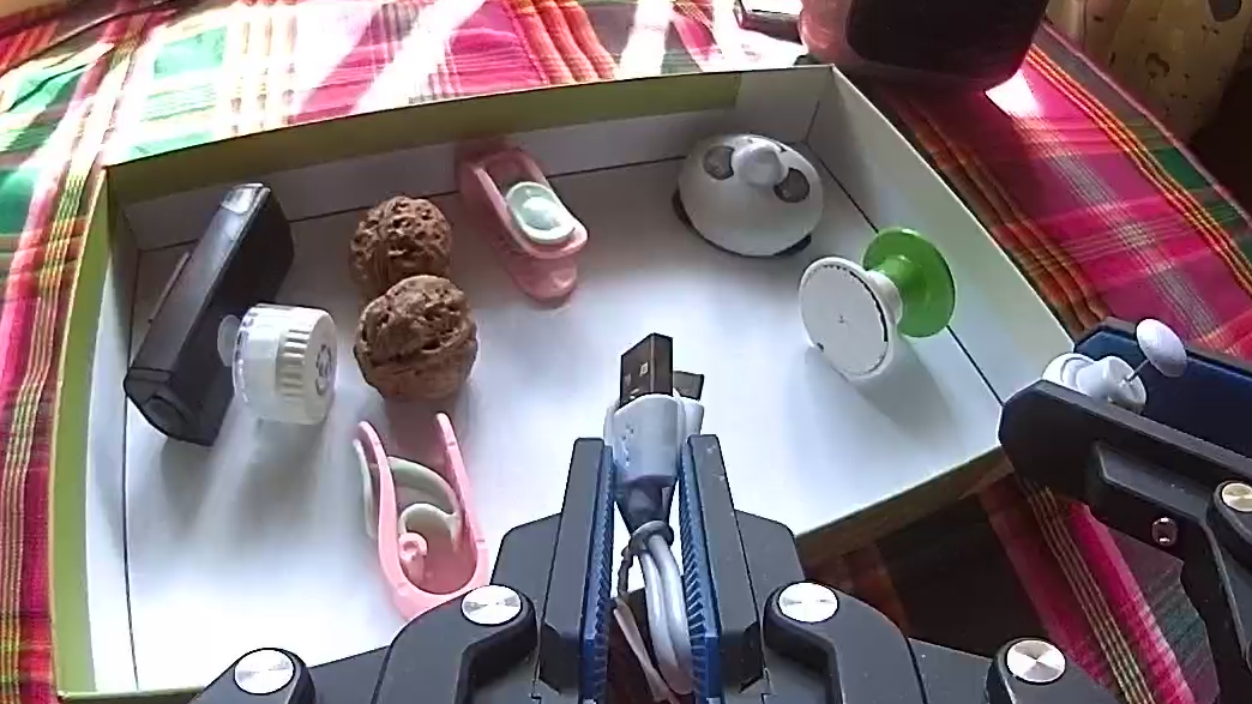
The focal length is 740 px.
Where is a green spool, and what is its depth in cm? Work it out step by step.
Location: (906, 259)
Opposite edges: (885, 229), (942, 328)
Apparent span = sqrt((942 - 885)^2 + (328 - 229)^2) = 114 px
Real span: about 3.2 cm
Depth = focal length * real span / apparent span = 740 * 3.2 / 114 = 20.8 cm
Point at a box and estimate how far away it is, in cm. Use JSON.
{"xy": [186, 557], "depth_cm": 13.4}
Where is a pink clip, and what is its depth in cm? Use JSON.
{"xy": [433, 552], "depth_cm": 13.7}
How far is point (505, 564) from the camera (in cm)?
8.8
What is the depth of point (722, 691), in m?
0.07
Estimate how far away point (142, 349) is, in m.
0.14
